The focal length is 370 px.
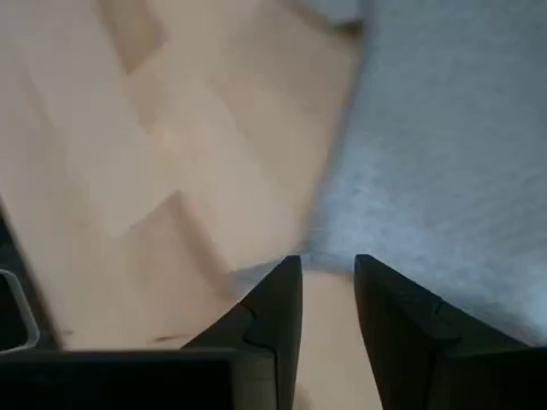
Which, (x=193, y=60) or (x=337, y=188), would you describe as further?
(x=193, y=60)

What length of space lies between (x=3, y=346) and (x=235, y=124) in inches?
5.90

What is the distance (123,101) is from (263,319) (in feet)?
0.562

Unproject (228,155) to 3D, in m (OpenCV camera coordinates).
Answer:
(-0.021, -0.024, 0.177)

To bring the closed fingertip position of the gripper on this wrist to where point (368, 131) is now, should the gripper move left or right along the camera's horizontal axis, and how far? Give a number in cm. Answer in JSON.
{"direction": "right", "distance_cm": 2.4}

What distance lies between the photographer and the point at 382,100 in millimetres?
153

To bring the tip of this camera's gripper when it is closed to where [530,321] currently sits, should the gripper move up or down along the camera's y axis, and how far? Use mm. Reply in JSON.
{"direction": "down", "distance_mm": 23}

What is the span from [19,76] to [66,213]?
9.3 centimetres

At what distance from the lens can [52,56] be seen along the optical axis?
0.720 feet

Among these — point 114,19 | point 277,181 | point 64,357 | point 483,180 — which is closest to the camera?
point 64,357

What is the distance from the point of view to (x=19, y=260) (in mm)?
205

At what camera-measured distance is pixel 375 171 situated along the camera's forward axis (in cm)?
15.2

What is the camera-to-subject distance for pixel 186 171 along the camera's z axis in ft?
0.600

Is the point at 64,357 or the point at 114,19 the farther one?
the point at 114,19

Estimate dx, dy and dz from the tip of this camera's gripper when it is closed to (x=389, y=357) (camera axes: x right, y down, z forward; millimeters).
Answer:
(7, 13, -33)

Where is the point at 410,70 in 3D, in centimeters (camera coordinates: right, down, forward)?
(5.8, -5.6, 15.1)

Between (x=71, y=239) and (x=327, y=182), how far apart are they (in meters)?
0.137

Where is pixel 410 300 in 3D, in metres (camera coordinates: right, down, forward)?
(0.028, 0.019, 0.072)

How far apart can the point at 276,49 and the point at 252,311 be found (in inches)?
5.61

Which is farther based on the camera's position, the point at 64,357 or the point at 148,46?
the point at 148,46

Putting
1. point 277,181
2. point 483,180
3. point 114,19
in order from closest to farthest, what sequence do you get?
point 483,180, point 277,181, point 114,19

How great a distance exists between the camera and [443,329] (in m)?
0.061

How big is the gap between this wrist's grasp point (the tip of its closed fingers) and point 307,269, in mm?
51

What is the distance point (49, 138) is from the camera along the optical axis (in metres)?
0.212

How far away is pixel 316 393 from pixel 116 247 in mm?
118

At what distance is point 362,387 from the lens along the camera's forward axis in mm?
146

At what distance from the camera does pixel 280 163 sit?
168 mm
